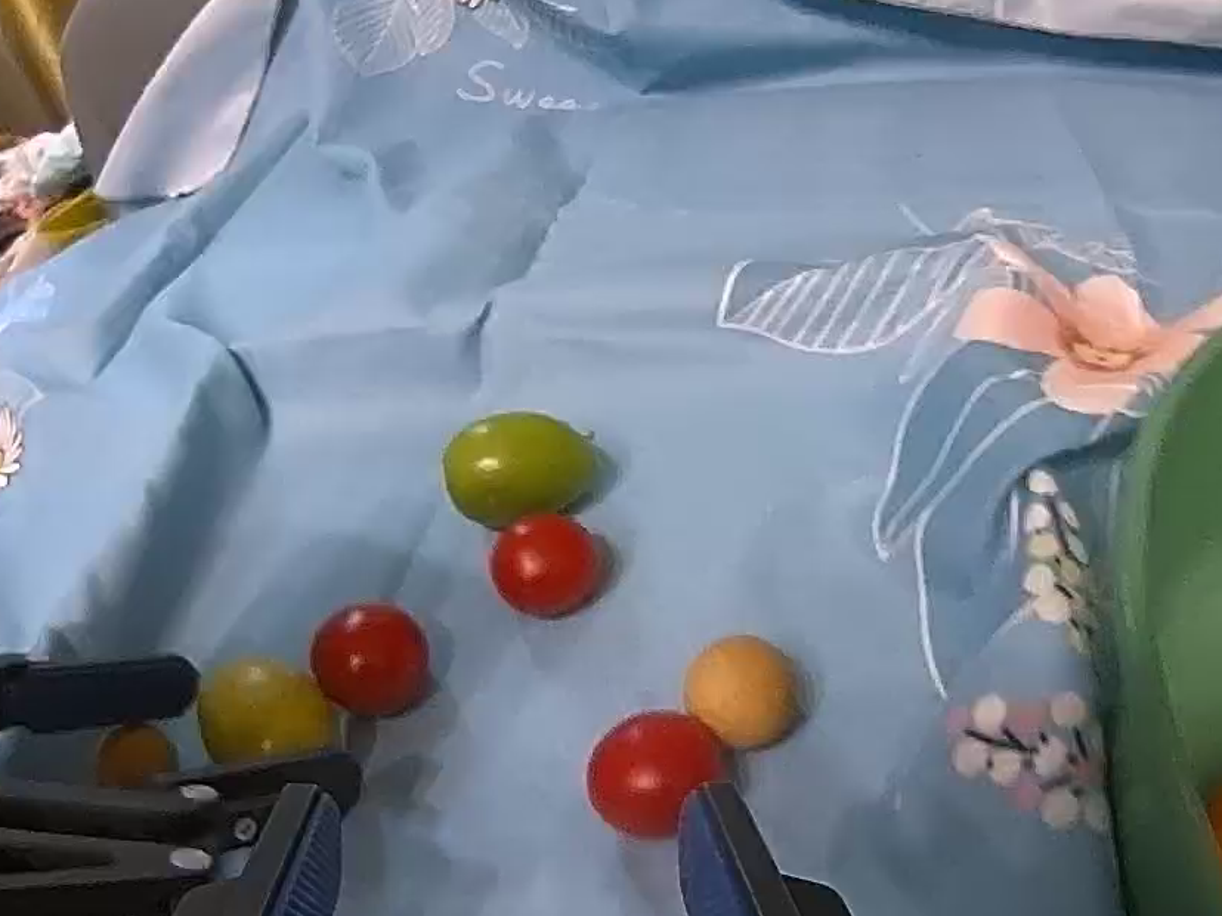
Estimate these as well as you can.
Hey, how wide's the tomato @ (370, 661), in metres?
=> 0.03 m
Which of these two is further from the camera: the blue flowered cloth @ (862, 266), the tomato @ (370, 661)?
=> the blue flowered cloth
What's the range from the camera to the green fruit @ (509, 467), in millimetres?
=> 258 mm
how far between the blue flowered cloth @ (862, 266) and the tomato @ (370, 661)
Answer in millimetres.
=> 193 mm
